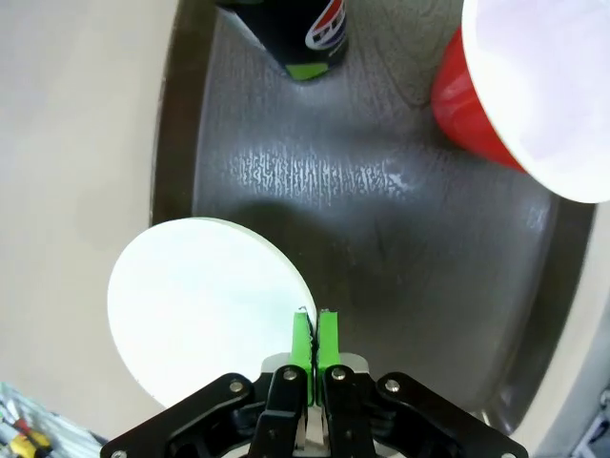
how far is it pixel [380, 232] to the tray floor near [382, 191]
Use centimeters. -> around 2.6 centimeters
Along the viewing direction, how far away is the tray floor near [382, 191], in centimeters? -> around 20.8 centimeters
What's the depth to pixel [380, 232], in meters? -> around 0.214 meters
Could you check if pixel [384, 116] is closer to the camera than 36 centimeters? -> yes
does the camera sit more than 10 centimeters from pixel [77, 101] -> yes
